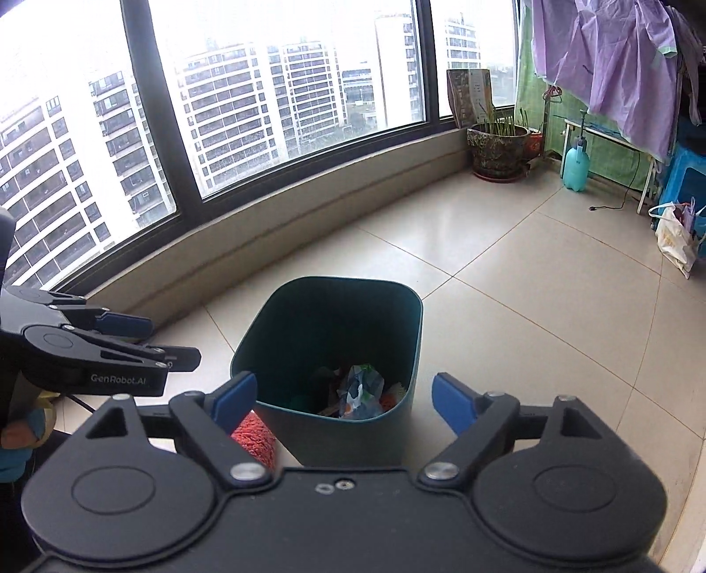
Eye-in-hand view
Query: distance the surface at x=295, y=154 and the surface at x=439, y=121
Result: 76.4 cm.
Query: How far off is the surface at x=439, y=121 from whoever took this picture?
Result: 132.2 cm.
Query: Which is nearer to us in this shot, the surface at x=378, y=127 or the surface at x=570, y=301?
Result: The surface at x=570, y=301.
